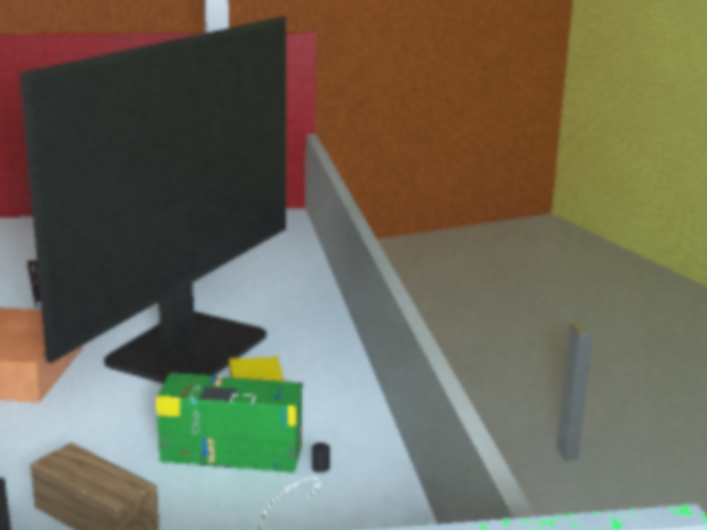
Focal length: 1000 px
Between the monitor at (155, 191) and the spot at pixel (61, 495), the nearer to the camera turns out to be the spot at pixel (61, 495).
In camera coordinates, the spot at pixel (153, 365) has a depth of 4.7 ft.
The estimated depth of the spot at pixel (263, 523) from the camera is 3.7 ft.
